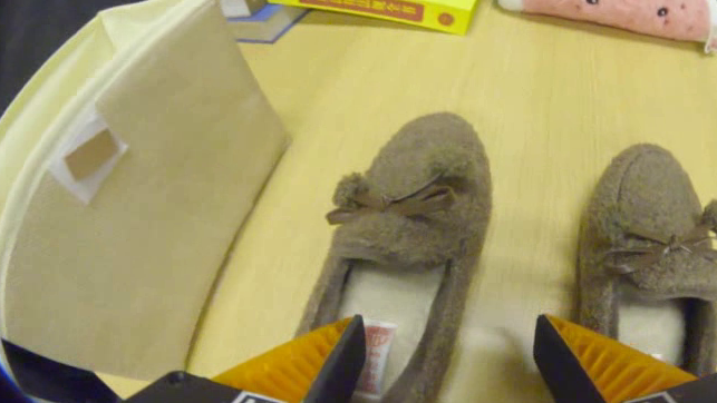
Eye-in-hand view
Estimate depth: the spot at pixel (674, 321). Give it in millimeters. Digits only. 116
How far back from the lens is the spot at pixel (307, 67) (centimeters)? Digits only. 36.6
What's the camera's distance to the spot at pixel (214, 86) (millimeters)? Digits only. 206
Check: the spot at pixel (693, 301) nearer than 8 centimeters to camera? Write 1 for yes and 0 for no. 0
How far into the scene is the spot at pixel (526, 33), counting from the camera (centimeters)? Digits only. 33.0
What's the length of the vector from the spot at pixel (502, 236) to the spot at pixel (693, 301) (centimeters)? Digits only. 13.1
